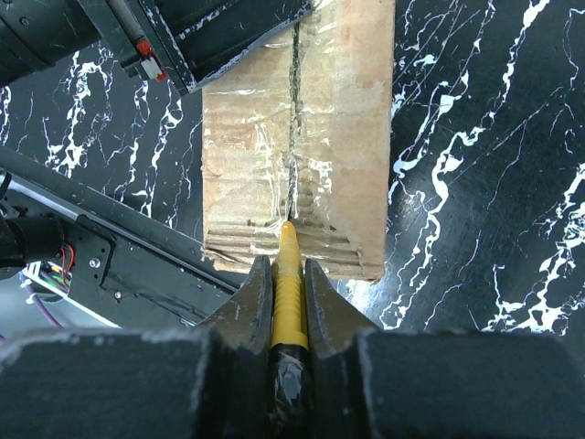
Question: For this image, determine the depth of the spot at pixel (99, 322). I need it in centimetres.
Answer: 50.9 cm.

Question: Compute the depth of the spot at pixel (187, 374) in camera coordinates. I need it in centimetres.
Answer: 3.5 cm.

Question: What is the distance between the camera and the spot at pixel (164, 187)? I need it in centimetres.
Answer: 46.0 cm.

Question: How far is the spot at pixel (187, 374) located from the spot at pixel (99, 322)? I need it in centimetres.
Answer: 56.1 cm.

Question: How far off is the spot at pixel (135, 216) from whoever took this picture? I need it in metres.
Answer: 0.479 m.

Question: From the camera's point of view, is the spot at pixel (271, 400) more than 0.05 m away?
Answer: Yes.

